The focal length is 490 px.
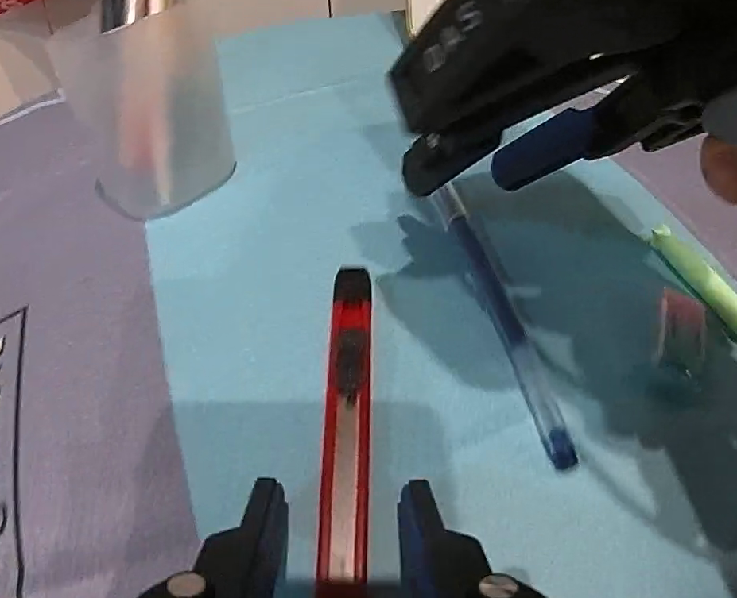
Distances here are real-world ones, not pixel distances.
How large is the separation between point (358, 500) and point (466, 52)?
0.115 metres

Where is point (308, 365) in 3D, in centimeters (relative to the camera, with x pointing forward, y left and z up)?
(15.8, 2.0, -2.2)

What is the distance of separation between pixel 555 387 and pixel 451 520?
0.059 meters

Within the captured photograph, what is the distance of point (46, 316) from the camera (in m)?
0.175

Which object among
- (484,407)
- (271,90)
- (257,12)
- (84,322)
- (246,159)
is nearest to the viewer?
(484,407)

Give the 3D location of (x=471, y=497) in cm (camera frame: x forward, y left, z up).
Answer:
(12.7, -3.0, -5.5)

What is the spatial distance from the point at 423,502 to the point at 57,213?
23.8 centimetres

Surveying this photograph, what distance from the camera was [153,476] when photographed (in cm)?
13.0

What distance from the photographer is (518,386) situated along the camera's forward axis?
153 millimetres

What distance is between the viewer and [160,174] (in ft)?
0.666

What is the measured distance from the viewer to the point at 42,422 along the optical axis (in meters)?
0.142

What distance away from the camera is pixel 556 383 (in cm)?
15.3

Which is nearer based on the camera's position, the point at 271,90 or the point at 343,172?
the point at 343,172

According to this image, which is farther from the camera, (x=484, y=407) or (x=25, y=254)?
(x=25, y=254)

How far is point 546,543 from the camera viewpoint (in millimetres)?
117

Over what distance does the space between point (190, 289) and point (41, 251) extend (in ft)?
0.320

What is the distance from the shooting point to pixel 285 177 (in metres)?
0.232

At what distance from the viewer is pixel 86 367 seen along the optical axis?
158 millimetres

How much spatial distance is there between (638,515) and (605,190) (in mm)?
171

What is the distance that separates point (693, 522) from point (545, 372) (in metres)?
0.073

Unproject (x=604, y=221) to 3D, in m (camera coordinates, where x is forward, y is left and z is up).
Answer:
(0.214, -0.113, 0.040)

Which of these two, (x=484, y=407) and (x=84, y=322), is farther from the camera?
(x=84, y=322)

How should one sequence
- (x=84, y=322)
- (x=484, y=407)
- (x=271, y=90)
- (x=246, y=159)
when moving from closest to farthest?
(x=484, y=407)
(x=84, y=322)
(x=246, y=159)
(x=271, y=90)
